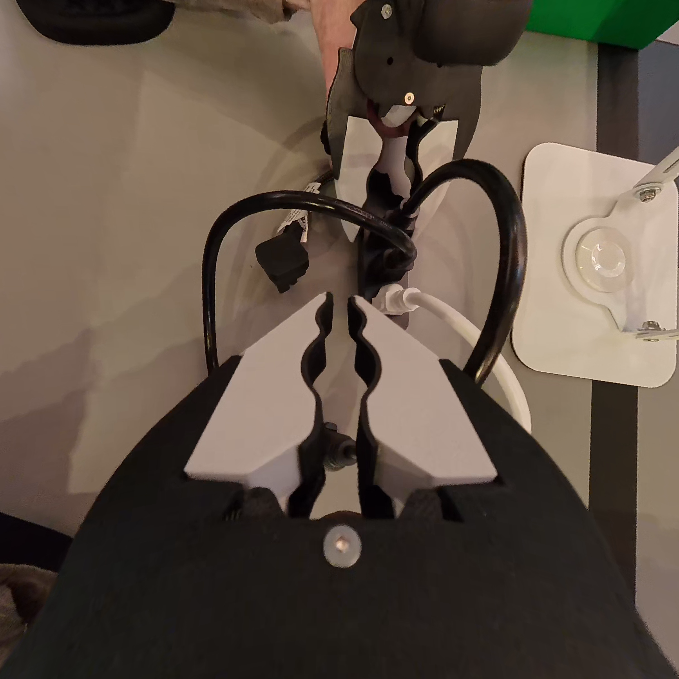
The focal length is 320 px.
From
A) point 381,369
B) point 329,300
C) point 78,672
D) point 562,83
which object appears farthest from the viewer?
point 562,83

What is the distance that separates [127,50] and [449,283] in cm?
35.6

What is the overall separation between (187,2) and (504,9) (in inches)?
12.07

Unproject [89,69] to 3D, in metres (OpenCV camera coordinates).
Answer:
(-0.219, -0.237, 0.268)

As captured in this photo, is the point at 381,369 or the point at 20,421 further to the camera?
the point at 20,421

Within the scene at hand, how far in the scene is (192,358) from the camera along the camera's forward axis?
262mm

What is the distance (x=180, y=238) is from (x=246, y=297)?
0.075 meters

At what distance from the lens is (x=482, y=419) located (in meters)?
0.077

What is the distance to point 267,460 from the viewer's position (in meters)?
0.067

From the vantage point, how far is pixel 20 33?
0.866 ft

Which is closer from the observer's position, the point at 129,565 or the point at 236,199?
the point at 129,565

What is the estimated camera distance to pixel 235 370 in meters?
0.091

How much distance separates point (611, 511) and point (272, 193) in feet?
1.260

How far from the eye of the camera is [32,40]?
0.264 m

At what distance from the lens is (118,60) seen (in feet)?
0.890

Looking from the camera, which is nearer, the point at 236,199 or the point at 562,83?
the point at 236,199

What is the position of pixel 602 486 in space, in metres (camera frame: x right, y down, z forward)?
(0.238, 0.131, 0.290)

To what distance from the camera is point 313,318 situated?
0.113 meters

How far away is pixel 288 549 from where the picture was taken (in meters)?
0.050

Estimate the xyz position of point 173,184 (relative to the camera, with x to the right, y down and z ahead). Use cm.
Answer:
(-14.4, -13.6, 26.9)

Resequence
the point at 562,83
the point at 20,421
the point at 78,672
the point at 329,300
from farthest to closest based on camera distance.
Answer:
the point at 562,83, the point at 20,421, the point at 329,300, the point at 78,672

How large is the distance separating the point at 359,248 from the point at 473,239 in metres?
0.113

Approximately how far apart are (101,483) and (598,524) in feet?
1.377
